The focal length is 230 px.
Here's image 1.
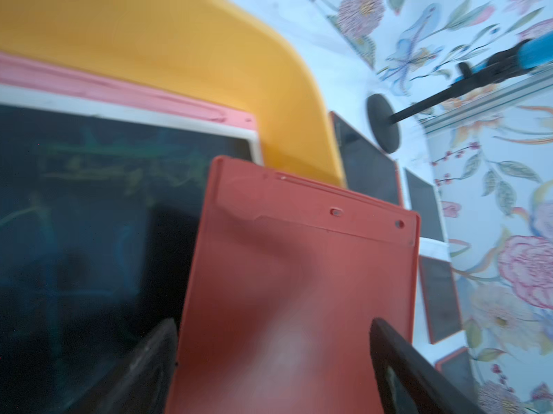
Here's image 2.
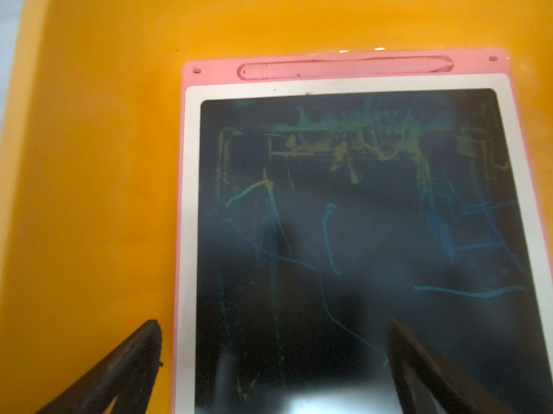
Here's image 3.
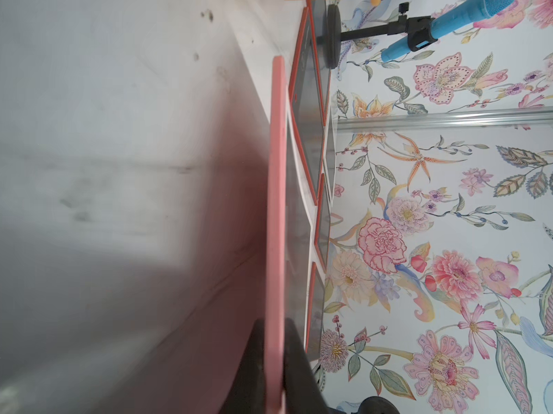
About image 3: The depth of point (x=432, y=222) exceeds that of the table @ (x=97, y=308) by 621 millimetres.
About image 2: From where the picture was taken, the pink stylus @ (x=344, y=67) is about 131 millimetres away.
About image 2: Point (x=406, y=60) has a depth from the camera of 131 millimetres.
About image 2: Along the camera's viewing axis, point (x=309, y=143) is 126 millimetres out.
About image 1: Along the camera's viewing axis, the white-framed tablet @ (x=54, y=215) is 106 millimetres out.
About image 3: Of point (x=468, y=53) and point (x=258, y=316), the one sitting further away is point (x=468, y=53).
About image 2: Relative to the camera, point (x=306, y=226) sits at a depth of 122 millimetres.
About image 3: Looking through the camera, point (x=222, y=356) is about 125 millimetres away.
